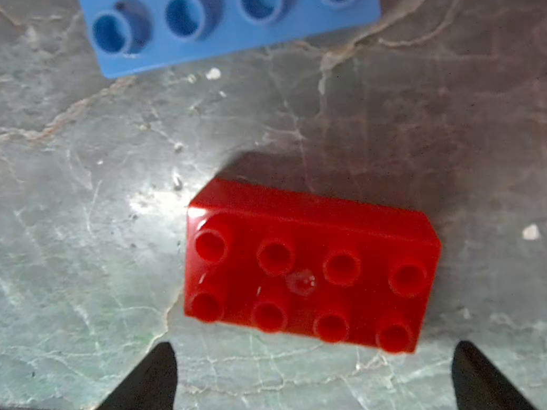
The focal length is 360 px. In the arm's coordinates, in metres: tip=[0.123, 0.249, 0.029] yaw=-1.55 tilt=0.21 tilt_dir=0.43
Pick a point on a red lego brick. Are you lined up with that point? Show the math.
Red lego brick: pixel (297, 263)
Where the gripper would land: (322, 310)
Gap right in the image ≈ -0.005 m
Gap up in the image ≈ 0.027 m
Image right, in the arm's axes = (cos(yaw), sin(yaw)) = (cos(-1.55), sin(-1.55)) = (0.021, -1.000)
Image up, in the arm's axes = (-sin(yaw), cos(yaw)) = (1.000, 0.021)
Move = gap right * image right + gap up * image up = -0.005 * (0.021, -1.000) + 0.027 * (1.000, 0.021) = (0.027, 0.006) m
Goal = tip + move = (0.123, 0.249) + (0.027, 0.006) = (0.150, 0.255) m
Length of the move = sqrt(0.027^2 + 0.006^2) = 0.028 m
Lined up (within 0.02 m)? 0.028 >= 0.02, so no
